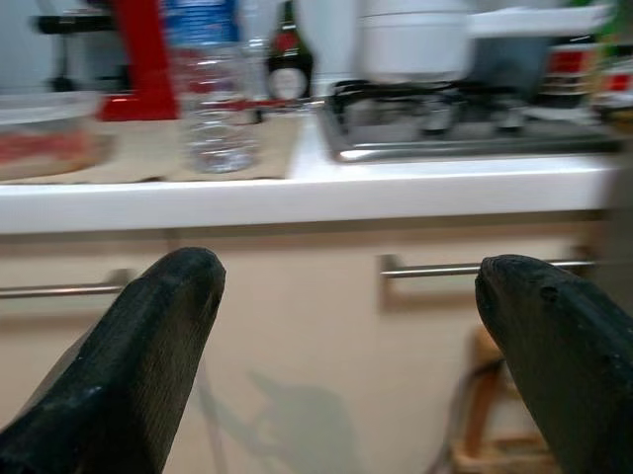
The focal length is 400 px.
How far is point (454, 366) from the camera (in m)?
0.422
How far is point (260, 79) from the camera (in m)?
0.762
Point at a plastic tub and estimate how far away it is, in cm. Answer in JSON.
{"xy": [45, 127], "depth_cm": 33.3}
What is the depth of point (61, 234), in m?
0.346
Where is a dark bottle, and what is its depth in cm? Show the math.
Pixel: (291, 59)
Endpoints: (270, 50), (309, 50)
Size in the image = 309 - 270 = 39 px
Real size ~ 6.8 cm
Distance = focal length * real size / size in the image = 400 * 6.8 / 39 = 69.7 cm
